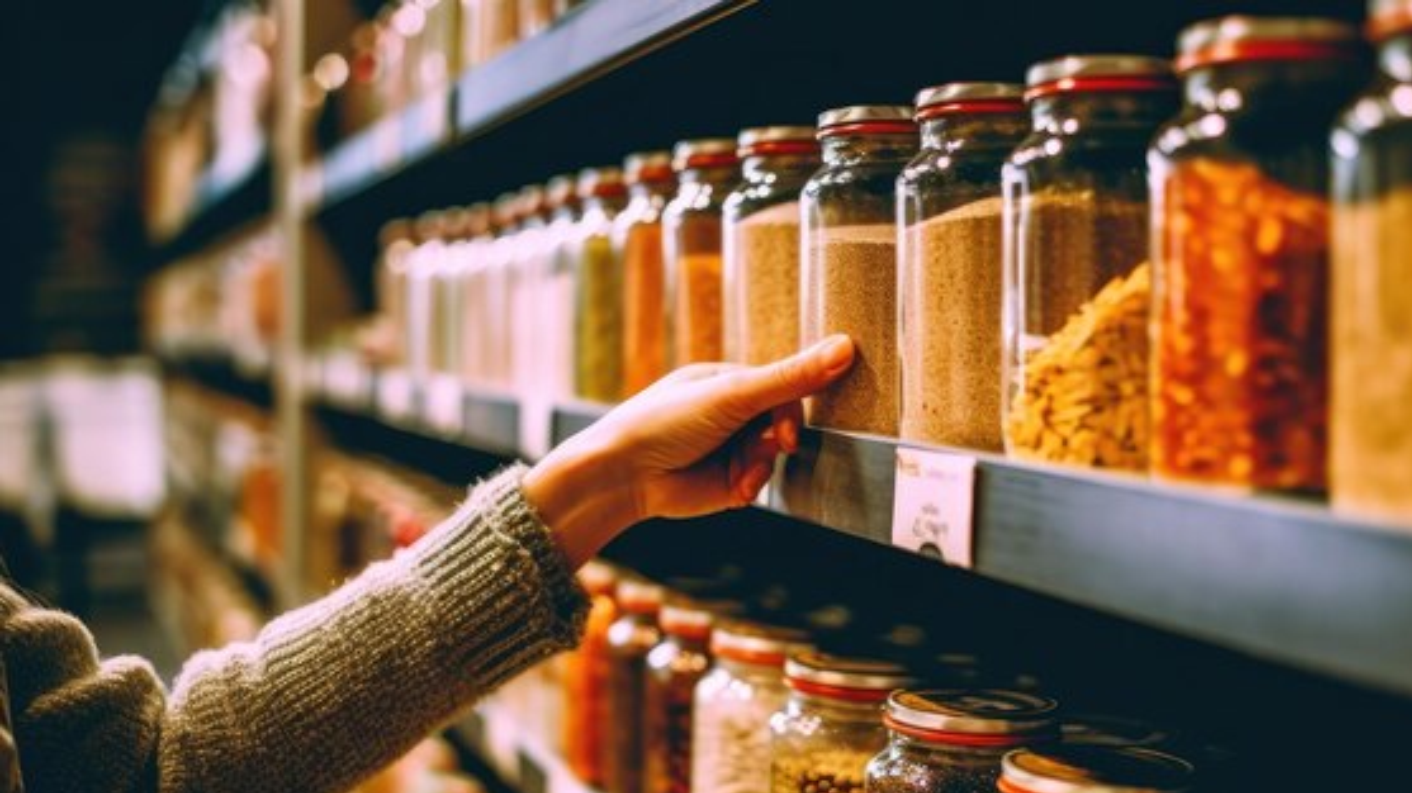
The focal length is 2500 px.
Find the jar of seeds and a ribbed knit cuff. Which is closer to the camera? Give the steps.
Jar of seeds: at (954, 264), depth: about 118.2 cm
Ribbed knit cuff: at (500, 583), depth: about 148.7 cm
Comparison: 118.2 < 148.7
Closer: jar of seeds
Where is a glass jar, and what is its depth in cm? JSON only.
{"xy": [1245, 252], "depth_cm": 97.9}
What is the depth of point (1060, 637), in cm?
157.7
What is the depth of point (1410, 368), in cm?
88.8
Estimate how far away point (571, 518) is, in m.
1.489
